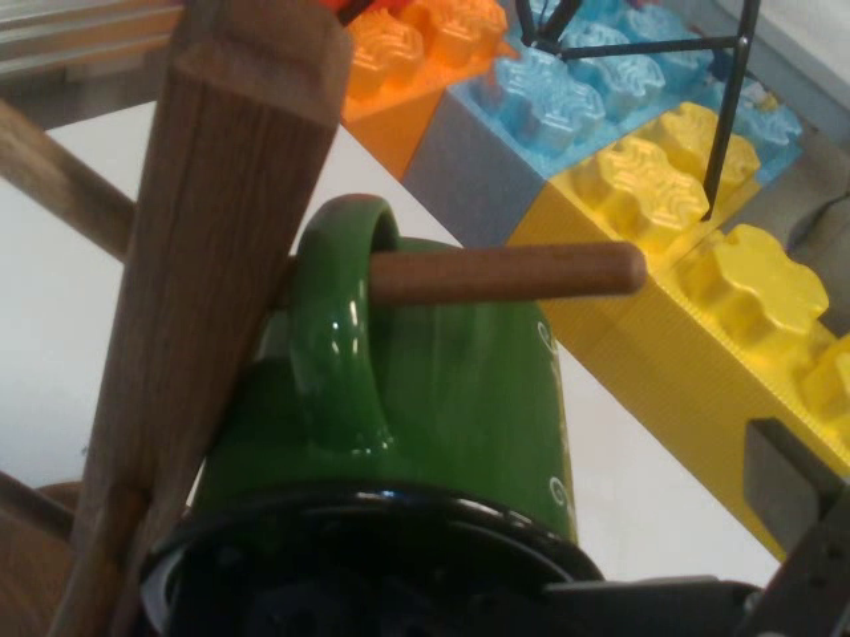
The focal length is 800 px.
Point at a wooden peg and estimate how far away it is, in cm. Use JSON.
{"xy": [511, 272], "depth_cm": 12.9}
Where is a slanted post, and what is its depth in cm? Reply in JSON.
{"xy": [219, 264], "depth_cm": 12.0}
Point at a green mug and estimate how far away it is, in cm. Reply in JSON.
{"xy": [452, 412], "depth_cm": 14.2}
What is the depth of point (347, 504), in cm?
12.6
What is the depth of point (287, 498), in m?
0.127
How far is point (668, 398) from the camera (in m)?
0.893
